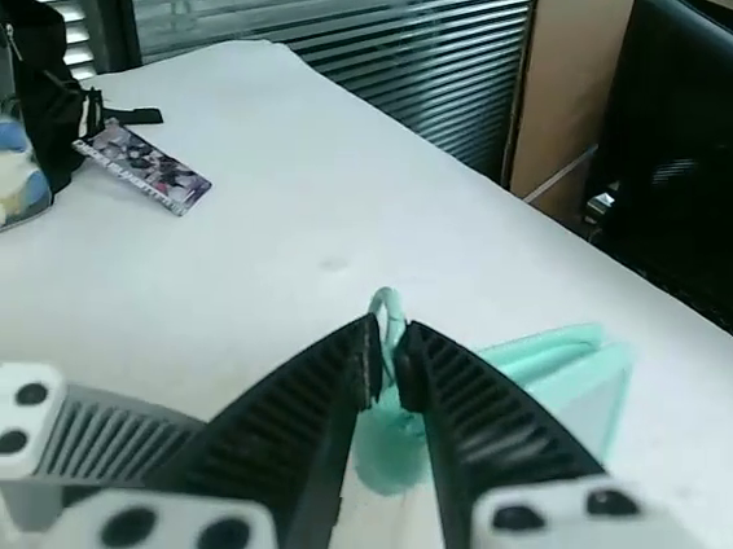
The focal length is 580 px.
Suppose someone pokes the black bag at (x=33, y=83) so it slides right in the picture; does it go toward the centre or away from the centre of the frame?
Toward the centre
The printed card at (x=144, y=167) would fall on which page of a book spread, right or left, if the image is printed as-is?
Left
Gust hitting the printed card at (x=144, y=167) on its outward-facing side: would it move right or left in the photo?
Right
